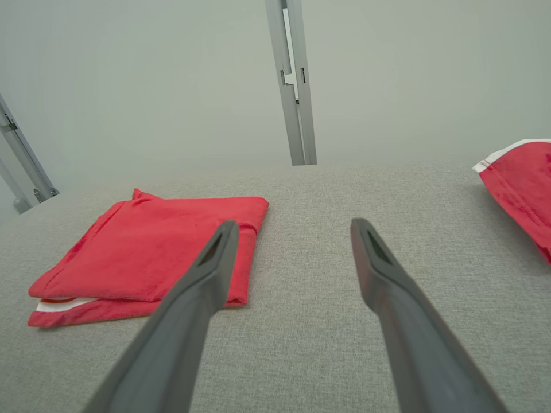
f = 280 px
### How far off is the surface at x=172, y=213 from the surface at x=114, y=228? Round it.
7 centimeters

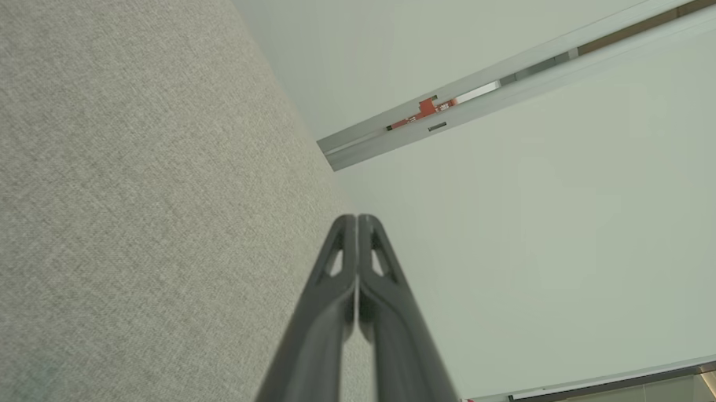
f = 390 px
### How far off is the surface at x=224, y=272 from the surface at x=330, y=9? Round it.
56 centimeters

